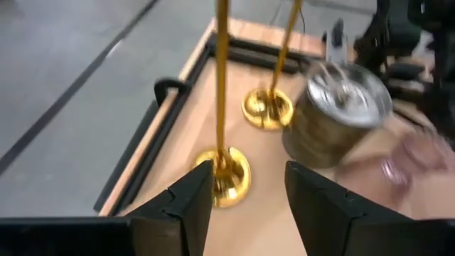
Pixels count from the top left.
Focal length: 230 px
With the gripper as reference, the silvery holder located at (340, 114) sits to the right.
